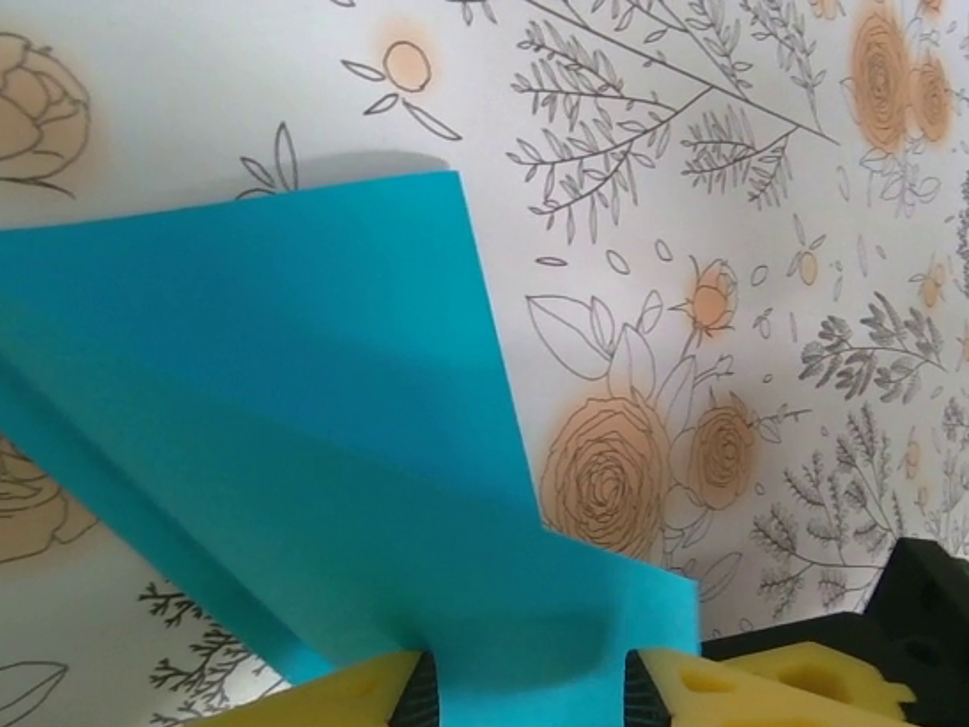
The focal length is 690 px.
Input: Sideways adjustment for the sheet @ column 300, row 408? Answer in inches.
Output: 1.3 inches to the left.
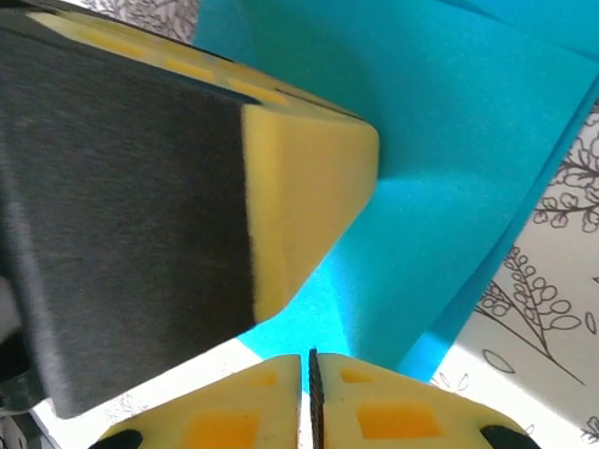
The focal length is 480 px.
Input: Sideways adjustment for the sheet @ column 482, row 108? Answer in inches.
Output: 1.2 inches to the right.
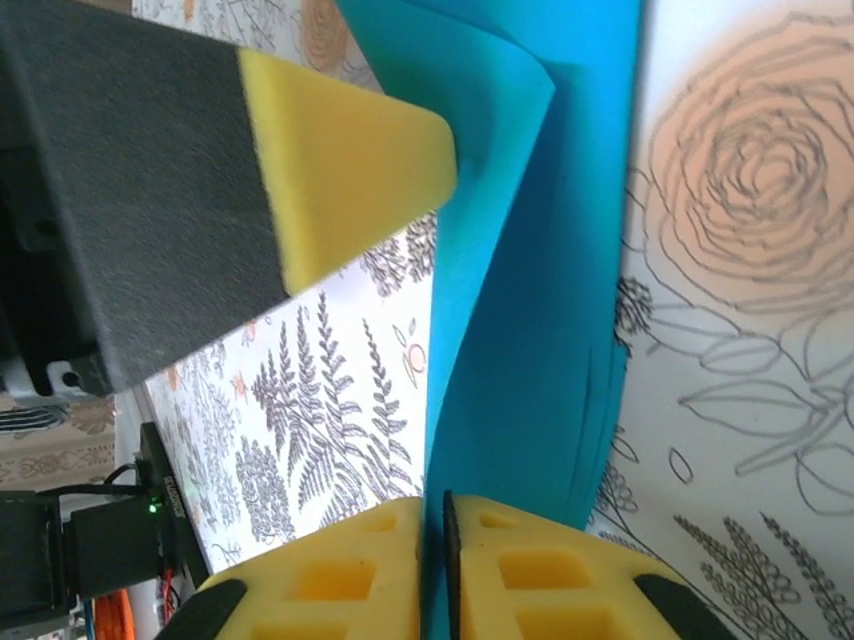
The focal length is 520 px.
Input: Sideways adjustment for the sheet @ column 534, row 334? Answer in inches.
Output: 0.8 inches to the right.
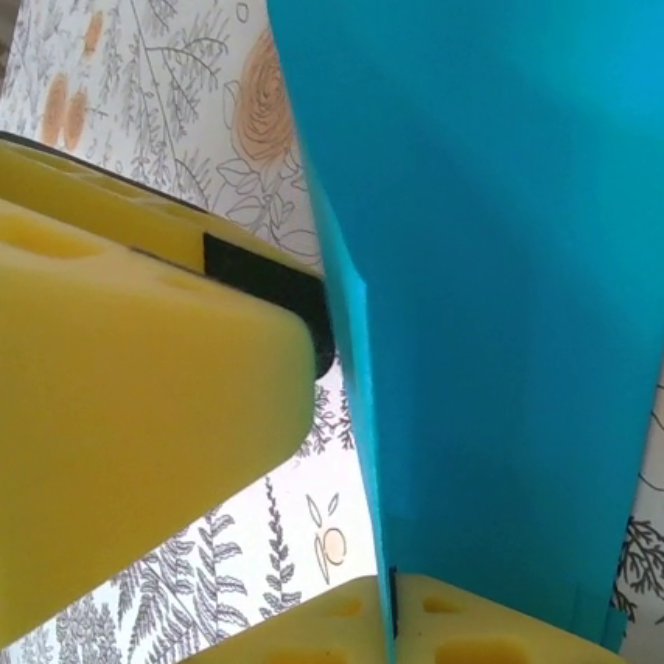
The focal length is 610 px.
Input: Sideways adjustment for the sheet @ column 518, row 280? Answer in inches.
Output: 0.8 inches to the right.
